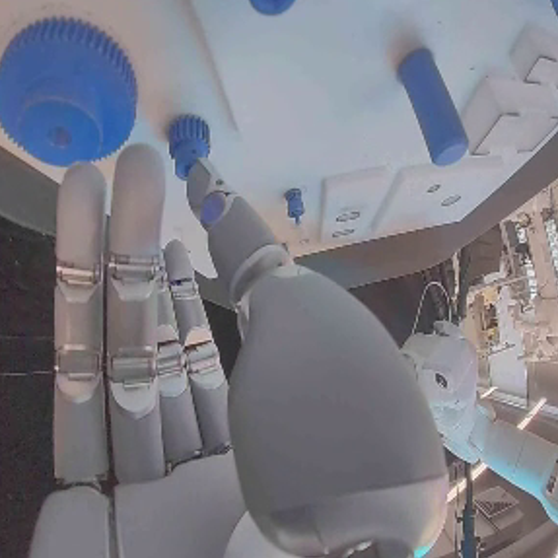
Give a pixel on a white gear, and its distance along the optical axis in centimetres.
I don't see any white gear in this image.

Point to a big blue gear, then give the depth in centimetres.
column 63, row 90, 6.2 cm

Work out how far the spot at pixel column 321, row 20 is from the camera's viewpoint. I need it in centimetres.
Approximately 7.3 cm

What is the true 3D distance from the spot at pixel column 333, row 146 to the spot at pixel column 292, row 139 (centimetres)?
Approximately 3.1 cm

